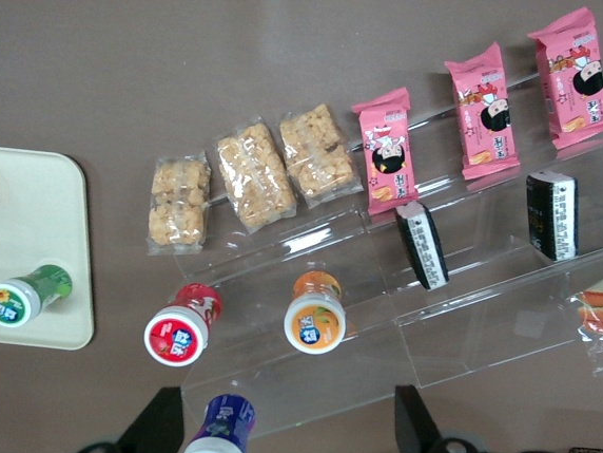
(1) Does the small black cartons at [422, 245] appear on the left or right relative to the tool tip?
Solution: right
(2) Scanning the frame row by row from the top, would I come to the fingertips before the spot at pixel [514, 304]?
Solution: no
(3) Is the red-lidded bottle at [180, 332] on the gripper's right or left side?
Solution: left
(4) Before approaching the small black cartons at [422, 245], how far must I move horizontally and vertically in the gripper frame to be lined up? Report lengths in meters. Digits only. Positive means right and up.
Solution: (0.10, 0.03)
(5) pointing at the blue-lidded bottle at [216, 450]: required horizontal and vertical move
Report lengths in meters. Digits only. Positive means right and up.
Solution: (-0.07, -0.13)
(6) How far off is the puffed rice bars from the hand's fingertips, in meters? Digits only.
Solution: 0.34
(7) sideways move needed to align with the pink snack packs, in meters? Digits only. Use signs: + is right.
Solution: 0.17
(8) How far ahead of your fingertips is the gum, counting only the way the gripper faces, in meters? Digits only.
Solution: 0.30
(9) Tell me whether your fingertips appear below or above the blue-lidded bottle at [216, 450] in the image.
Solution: above
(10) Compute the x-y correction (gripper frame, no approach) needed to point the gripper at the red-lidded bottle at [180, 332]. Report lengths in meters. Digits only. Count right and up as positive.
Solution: (-0.12, -0.04)
